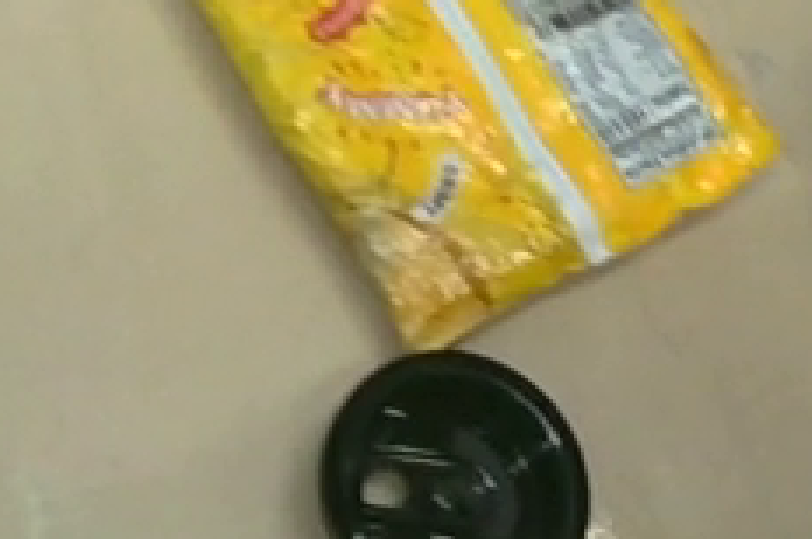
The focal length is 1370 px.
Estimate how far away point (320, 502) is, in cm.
41.2
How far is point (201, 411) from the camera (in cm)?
43.0
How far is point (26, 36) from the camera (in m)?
0.454
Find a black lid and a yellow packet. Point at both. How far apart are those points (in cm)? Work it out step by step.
Black lid: pixel (456, 495), depth ≈ 44.0 cm
Yellow packet: pixel (456, 47), depth ≈ 48.2 cm
Difference across the image ≈ 15.4 cm
Depth difference = 48.2 − 44.0 = 4.2 cm
Total distance = √(difference across the image² + depth difference²) = √(15.4² + 4.2²) = 16.0 cm
